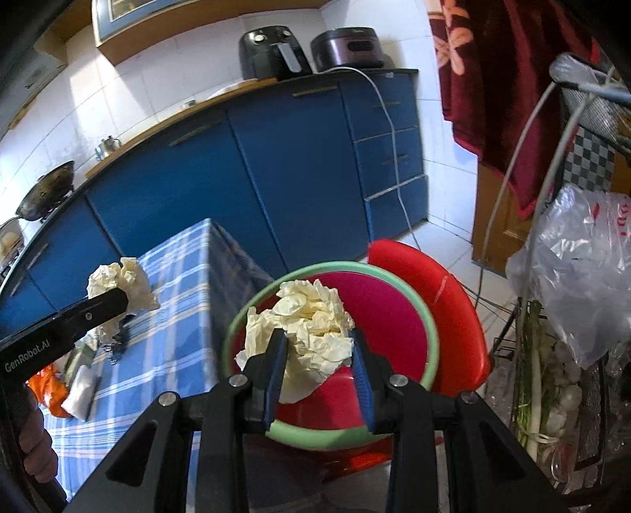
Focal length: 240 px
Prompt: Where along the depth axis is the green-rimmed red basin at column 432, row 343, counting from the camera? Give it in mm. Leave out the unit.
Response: 225

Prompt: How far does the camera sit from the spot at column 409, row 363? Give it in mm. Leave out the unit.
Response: 300

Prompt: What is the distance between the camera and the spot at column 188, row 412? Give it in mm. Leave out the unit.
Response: 61

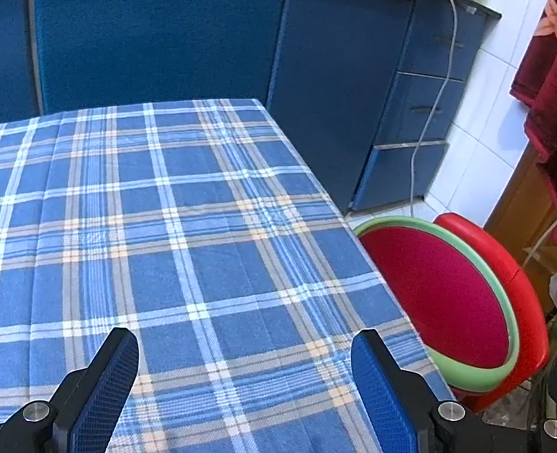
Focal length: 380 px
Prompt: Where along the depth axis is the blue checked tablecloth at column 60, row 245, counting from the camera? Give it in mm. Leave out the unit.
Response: 268

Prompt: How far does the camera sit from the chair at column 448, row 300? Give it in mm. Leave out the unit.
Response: 492

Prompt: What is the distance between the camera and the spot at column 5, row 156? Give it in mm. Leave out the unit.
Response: 342

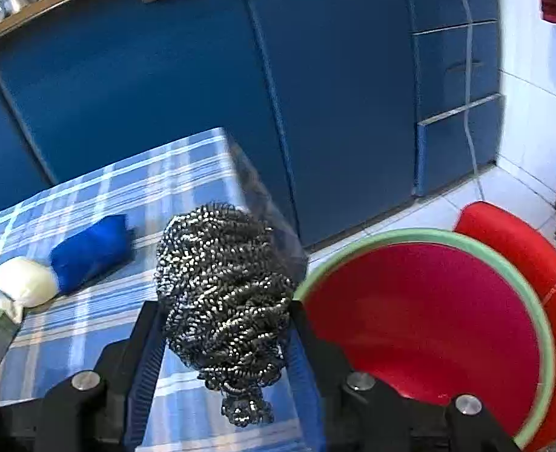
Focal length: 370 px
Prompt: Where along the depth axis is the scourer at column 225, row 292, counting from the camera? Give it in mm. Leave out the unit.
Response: 100

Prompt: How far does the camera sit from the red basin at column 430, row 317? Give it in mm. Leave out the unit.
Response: 394

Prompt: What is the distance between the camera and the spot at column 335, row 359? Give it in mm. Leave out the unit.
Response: 88

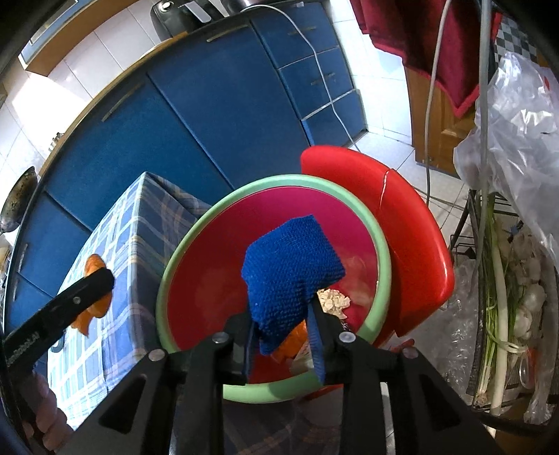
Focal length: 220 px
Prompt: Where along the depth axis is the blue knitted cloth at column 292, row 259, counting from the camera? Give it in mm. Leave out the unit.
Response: 114

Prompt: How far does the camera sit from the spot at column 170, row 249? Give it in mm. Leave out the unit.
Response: 289

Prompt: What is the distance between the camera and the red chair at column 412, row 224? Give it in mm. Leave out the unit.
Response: 175

